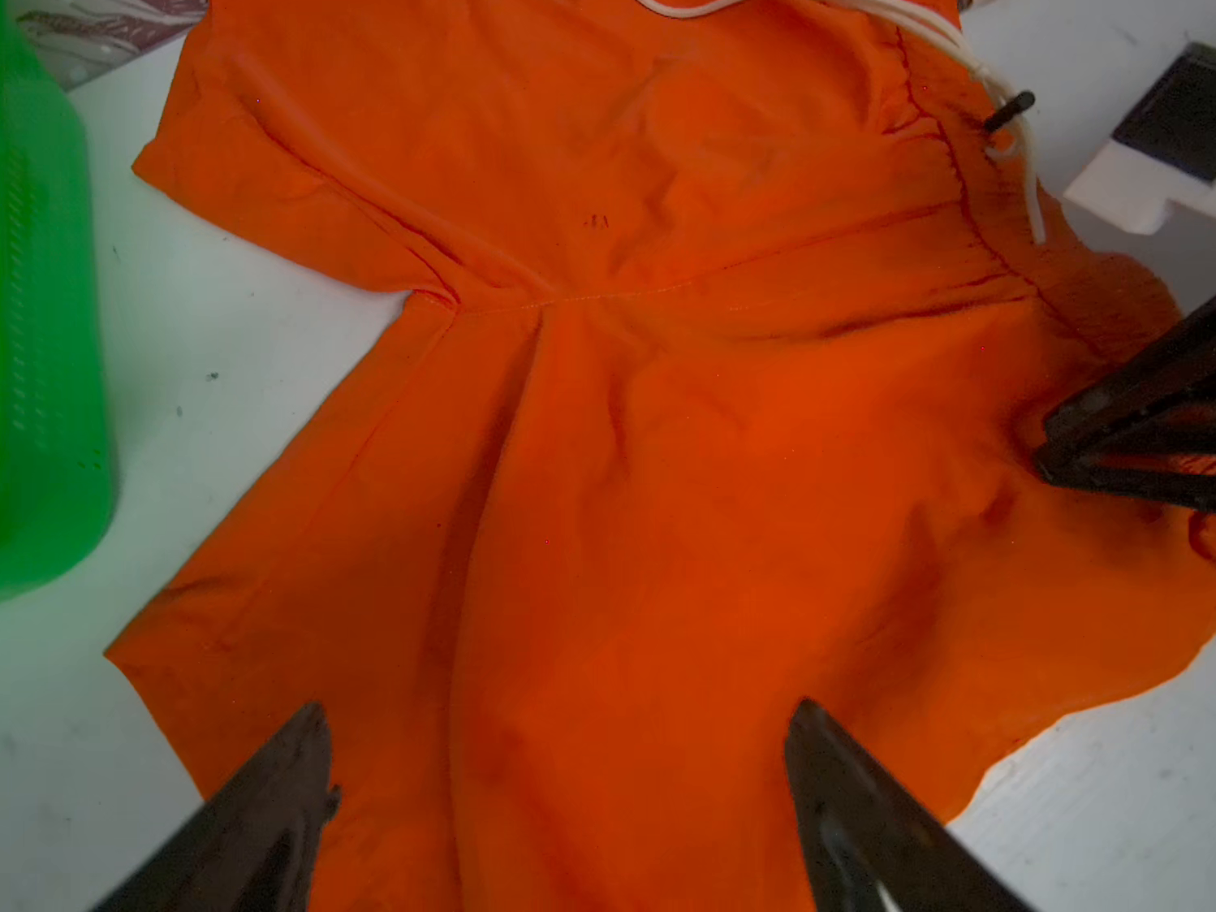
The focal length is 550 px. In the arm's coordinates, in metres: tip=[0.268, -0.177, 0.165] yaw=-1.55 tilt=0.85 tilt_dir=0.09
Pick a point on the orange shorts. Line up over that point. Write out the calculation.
Orange shorts: pixel (619, 443)
Spot straight below the gripper: (573, 680)
Gap right in the picture ≈ 0.024 m
Gap up in the picture ≈ 0.096 m
Picture right, in the arm's axes = (cos(yaw), sin(yaw)) = (cos(-1.55), sin(-1.55)) = (0.021, -1.000)
Picture up, in the arm's axes = (-sin(yaw), cos(yaw)) = (1.000, 0.021)
Move = gap right × picture right + gap up × picture up = 0.024 × (0.021, -1.000) + 0.096 × (1.000, 0.021) = (0.097, -0.022) m
Target = tip + move = (0.268, -0.177) + (0.097, -0.022) = (0.365, -0.199) m
Length of the move = √(0.097² + (-0.022)²) = 0.099 m
Lined up before moving (within 0.02 m)? 0.099 ≥ 0.02, so no
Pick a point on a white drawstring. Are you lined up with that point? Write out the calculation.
White drawstring: pixel (682, 13)
Spot straight below the gripper: (573, 680)
Gap right in the picture ≈ 0.080 m
Gap up in the picture ≈ 0.368 m
Picture right, in the arm's axes = (cos(yaw), sin(yaw)) = (cos(-1.55), sin(-1.55)) = (0.021, -1.000)
Picture up, in the arm's axes = (-sin(yaw), cos(yaw)) = (1.000, 0.021)
Move = gap right × picture right + gap up × picture up = 0.080 × (0.021, -1.000) + 0.368 × (1.000, 0.021) = (0.370, -0.072) m
Target = tip + move = (0.268, -0.177) + (0.370, -0.072) = (0.638, -0.249) m
Length of the move = √(0.370² + (-0.072)²) = 0.377 m
Lined up (within 0.02 m)? 0.377 ≥ 0.02, so no
